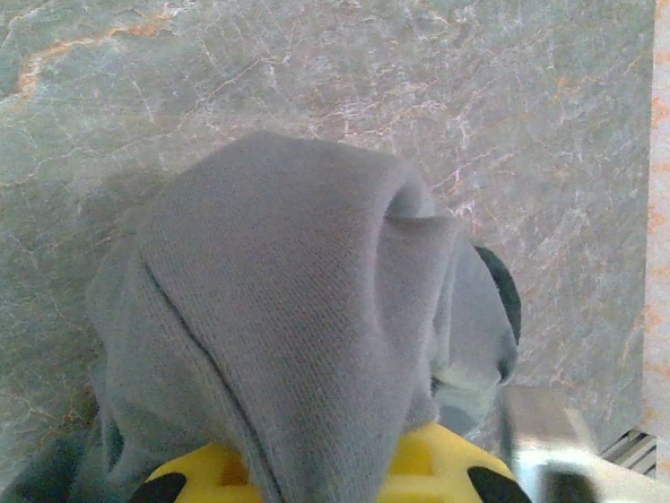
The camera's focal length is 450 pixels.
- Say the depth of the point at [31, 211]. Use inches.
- 8.1 in
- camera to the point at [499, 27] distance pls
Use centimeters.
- 38.5 cm
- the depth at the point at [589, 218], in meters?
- 0.497 m
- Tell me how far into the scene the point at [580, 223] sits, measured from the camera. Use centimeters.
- 48.7 cm
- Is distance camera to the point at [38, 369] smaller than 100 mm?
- no
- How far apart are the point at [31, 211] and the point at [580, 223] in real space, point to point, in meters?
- 0.498 m
